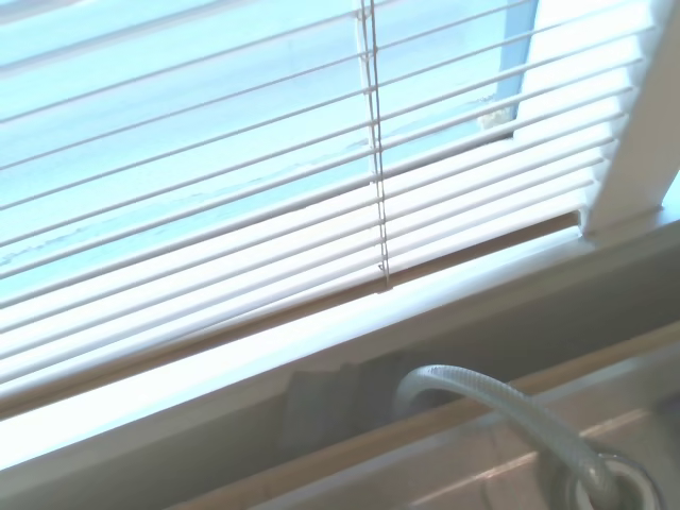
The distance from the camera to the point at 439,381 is 36 centimeters.
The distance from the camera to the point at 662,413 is 34 centimeters.
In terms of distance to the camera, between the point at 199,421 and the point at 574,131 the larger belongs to the point at 199,421.
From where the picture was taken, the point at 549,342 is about 58 centimeters away.
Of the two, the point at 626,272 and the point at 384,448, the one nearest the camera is the point at 384,448.
